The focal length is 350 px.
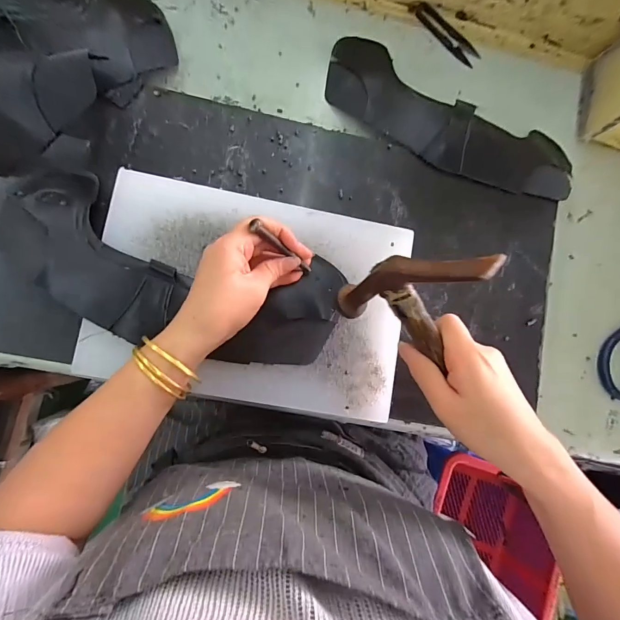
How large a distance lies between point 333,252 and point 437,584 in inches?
10.45

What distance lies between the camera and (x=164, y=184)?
13.22 inches

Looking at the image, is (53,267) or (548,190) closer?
(53,267)

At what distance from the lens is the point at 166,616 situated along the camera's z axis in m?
0.15

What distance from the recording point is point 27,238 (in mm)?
310

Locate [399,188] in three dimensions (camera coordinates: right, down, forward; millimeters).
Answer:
(99, -136, 392)

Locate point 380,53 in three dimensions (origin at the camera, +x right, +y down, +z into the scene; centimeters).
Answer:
(8.6, -31.5, 43.5)

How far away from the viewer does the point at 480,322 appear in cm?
38.8

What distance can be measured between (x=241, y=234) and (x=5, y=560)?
256mm

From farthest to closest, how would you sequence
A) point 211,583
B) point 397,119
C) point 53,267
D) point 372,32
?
1. point 372,32
2. point 397,119
3. point 53,267
4. point 211,583

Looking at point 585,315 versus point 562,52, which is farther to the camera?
point 562,52

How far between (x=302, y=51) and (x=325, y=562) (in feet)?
1.69

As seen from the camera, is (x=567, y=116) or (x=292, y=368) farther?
(x=567, y=116)

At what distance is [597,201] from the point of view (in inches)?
17.93

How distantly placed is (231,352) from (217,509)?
136 mm

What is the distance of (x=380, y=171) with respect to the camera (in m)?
0.39

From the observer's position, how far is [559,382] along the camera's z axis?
1.382 feet

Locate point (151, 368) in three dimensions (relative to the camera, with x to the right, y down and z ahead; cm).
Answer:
(-12.0, 4.5, 26.1)

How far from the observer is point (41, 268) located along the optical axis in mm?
305

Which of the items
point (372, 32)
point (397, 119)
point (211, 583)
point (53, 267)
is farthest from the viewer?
point (372, 32)

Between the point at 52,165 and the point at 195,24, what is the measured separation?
0.24m

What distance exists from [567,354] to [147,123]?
0.55m

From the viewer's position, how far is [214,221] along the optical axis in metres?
0.34
